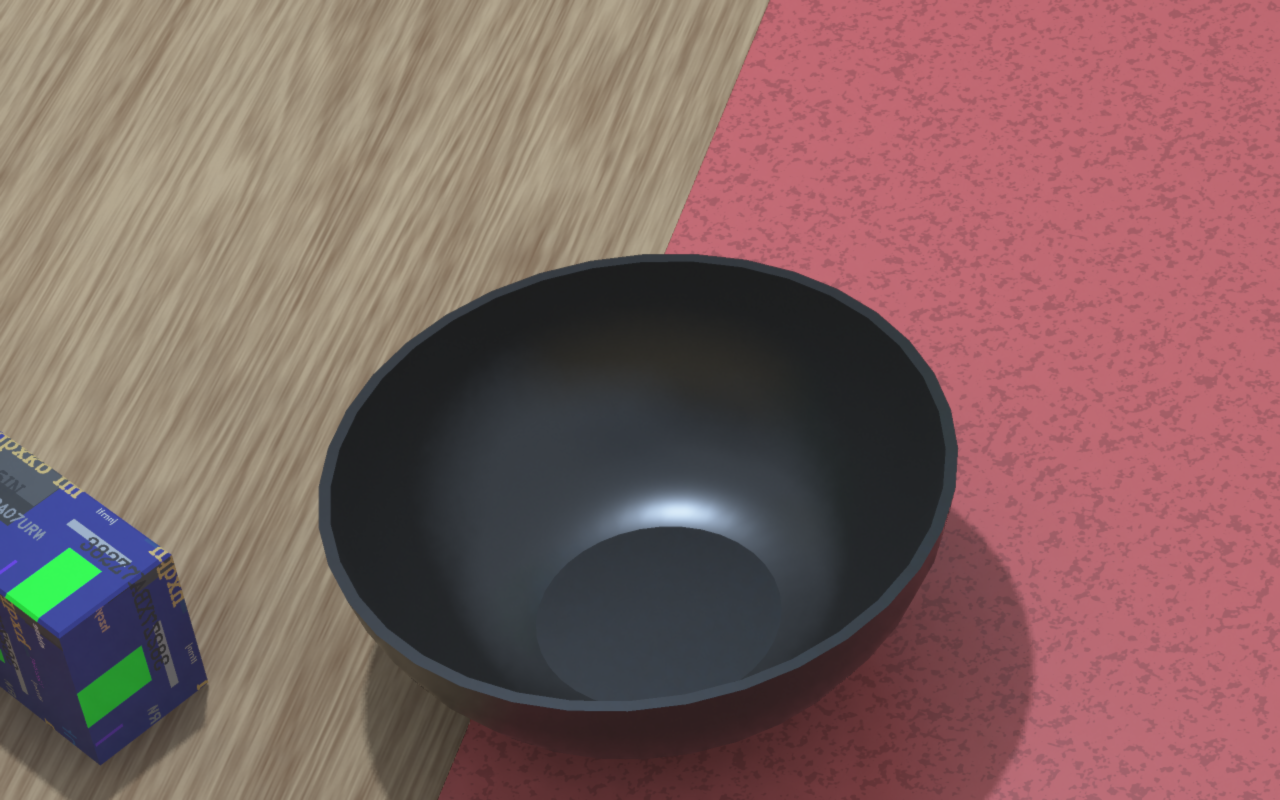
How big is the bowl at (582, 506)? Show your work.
Physical size ≈ 15.3 cm
Edges: (318, 506), (950, 506)
Size in the image = 950 - 318 = 632 px
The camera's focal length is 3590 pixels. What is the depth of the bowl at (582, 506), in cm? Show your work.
Distance from the camera = focal length × physical size / size in the image = 3590 × 15.3 / 632 = 86.9 cm
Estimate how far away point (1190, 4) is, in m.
1.063
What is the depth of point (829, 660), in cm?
82.1
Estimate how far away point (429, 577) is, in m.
0.900
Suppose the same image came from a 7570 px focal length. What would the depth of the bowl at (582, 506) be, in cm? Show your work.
Distance from the camera = focal length × physical size / size in the image = 7570 × 15.3 / 632 = 183.3 cm
